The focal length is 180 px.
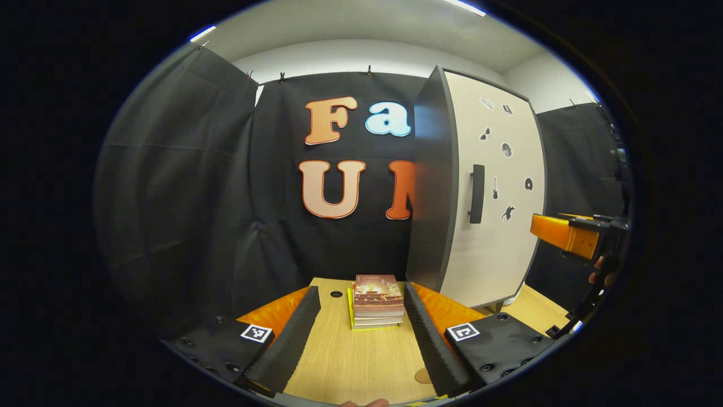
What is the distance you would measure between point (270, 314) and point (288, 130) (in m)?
0.969

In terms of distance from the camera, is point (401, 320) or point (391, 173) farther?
point (391, 173)

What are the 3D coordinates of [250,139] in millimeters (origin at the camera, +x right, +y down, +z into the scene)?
(-579, -384, 736)

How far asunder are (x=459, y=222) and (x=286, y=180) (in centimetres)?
80.8

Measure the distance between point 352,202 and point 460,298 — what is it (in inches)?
25.59

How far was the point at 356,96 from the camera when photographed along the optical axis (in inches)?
32.59

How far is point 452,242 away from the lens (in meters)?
0.388

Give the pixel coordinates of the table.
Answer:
[350, 362]

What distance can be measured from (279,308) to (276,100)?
109.7 centimetres

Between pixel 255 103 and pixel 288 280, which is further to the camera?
pixel 288 280

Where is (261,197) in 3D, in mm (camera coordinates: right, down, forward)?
(-517, -52, 810)

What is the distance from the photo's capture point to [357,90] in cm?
82.4

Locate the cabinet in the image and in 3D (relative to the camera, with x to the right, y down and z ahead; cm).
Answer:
[497, 186], at (32.8, -5.6, 36.3)

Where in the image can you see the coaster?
(422, 375)

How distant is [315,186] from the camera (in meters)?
0.863

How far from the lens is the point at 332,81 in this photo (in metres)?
0.809

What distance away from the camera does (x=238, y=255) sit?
0.677 metres

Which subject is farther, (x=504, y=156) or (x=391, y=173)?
(x=391, y=173)

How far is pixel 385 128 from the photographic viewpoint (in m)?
0.844

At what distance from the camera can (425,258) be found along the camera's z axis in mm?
531
